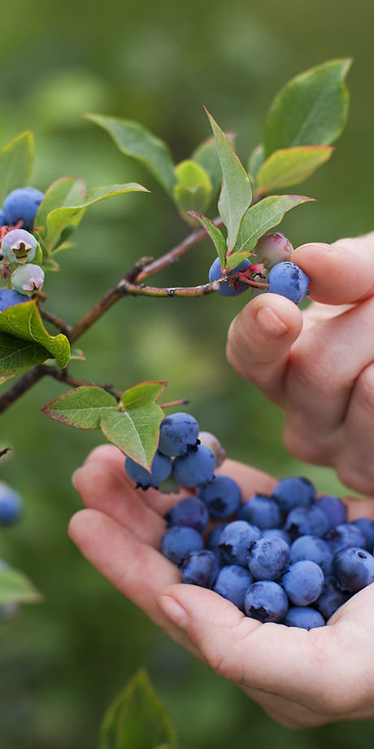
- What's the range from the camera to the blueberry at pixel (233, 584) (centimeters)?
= 34.9
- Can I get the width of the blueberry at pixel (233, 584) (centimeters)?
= 1.3
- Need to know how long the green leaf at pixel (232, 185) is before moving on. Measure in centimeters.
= 4.0
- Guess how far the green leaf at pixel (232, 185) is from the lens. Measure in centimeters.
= 29.5
